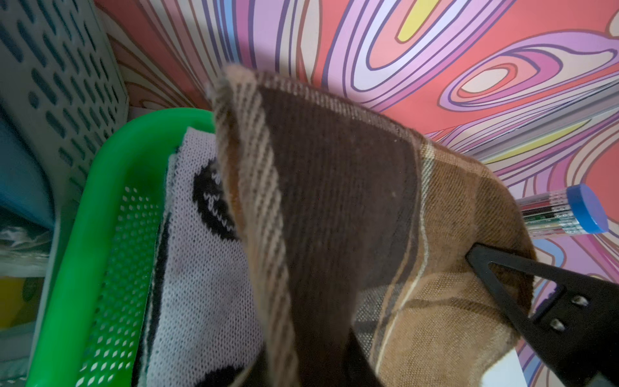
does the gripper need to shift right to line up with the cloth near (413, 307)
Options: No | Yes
Yes
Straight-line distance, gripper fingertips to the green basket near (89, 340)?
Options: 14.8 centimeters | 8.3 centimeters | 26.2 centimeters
14.8 centimeters
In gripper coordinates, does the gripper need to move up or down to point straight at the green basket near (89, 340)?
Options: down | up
down
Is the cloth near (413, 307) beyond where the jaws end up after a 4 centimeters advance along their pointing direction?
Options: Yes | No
Yes
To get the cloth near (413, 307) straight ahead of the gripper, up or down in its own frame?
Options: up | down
down
